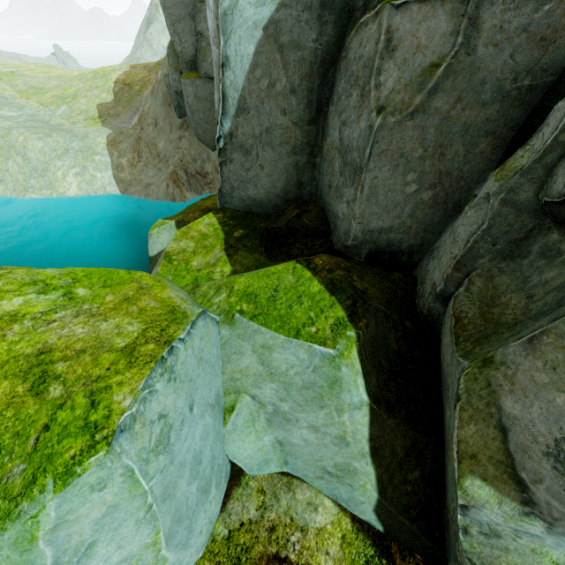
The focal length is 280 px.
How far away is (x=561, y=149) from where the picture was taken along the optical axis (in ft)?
8.39

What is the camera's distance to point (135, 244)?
2409 centimetres

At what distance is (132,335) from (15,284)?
142 centimetres

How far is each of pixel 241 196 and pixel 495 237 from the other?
210 inches

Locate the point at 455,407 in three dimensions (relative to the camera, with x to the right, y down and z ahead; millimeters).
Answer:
(1560, 1129, 2553)

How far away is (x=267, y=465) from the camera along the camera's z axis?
3600 millimetres

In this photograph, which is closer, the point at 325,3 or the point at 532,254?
the point at 532,254

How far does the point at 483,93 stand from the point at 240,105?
155 inches

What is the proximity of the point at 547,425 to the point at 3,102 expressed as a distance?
44166 millimetres

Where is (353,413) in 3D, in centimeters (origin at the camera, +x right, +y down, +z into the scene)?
(79, 146, 314)

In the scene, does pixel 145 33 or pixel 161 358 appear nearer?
pixel 161 358

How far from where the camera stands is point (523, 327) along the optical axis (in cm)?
265

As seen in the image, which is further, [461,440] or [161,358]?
[461,440]

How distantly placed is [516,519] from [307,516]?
6.78 feet

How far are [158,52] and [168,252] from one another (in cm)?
7063

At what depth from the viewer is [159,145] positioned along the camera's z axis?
24.9 metres

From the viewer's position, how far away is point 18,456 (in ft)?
5.14

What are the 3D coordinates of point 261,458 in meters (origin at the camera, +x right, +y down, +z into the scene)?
(-0.26, 2.21, 3.55)

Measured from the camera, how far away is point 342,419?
10.4 ft

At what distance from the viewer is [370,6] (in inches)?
162

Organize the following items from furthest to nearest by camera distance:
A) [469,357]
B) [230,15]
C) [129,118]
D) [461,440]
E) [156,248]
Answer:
1. [129,118]
2. [156,248]
3. [230,15]
4. [469,357]
5. [461,440]

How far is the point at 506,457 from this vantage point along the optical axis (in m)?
2.27

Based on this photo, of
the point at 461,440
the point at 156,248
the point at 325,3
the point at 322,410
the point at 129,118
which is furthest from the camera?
the point at 129,118
